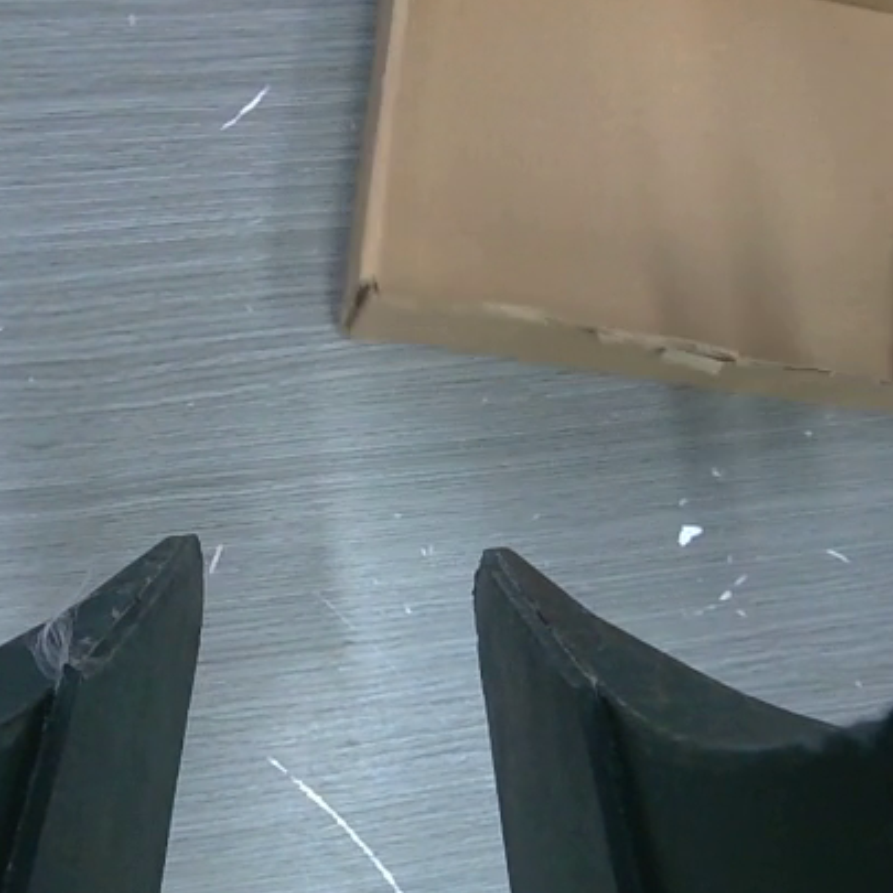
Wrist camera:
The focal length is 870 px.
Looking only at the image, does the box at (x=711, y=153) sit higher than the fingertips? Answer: yes
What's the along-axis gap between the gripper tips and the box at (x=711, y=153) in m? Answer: ~0.243 metres
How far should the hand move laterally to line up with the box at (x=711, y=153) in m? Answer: right: 0.155 metres
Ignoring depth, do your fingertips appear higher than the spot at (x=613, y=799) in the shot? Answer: yes
